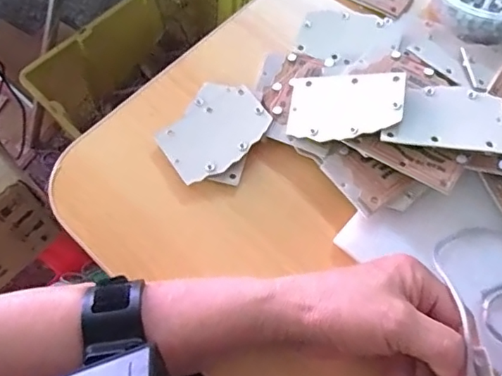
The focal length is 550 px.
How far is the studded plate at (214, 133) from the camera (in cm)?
42.9
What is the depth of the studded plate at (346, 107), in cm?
41.1
